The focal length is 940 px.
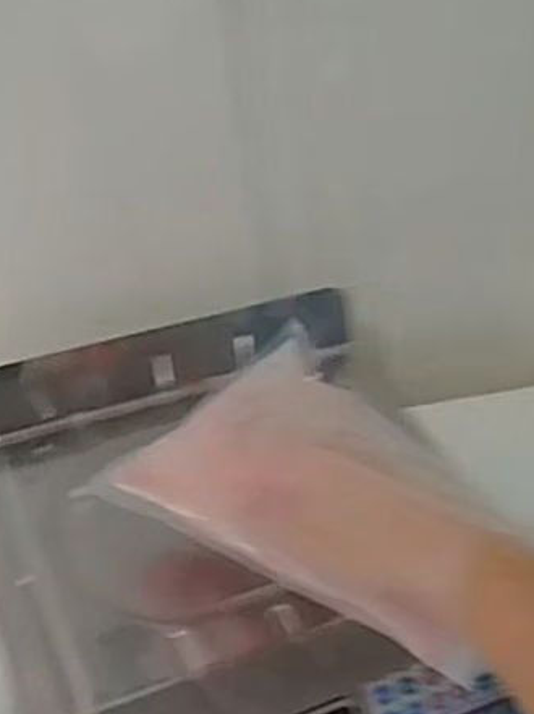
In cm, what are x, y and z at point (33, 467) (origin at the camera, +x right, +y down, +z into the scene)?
(-17.7, 8.5, 71.0)

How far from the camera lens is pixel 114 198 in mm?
817

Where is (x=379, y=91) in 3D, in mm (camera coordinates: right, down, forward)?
(86, -199, 756)

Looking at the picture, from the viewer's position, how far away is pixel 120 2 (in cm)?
72.6

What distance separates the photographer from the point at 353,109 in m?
0.760

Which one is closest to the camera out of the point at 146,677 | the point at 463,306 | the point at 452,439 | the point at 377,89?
the point at 146,677

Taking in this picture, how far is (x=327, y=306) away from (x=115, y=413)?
196mm

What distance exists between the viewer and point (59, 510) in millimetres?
678

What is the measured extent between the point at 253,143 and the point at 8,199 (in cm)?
21.9

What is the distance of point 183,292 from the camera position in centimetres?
83.5

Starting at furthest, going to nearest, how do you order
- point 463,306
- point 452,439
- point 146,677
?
point 452,439 > point 463,306 > point 146,677

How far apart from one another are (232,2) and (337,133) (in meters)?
0.137

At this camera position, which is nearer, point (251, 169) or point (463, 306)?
point (251, 169)

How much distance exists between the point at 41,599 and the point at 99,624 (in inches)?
1.75

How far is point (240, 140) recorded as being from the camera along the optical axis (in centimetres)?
75.0

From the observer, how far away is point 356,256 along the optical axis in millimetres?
843

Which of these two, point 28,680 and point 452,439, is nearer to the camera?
point 28,680

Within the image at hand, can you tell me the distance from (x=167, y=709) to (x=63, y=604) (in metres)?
0.119

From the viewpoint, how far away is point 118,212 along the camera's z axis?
32.29 inches

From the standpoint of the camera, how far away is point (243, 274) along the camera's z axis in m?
0.825

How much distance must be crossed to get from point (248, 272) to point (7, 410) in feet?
0.779

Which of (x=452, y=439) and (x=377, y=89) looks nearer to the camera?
(x=377, y=89)

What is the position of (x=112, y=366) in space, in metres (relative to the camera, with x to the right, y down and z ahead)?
(-0.126, 0.010, 0.773)
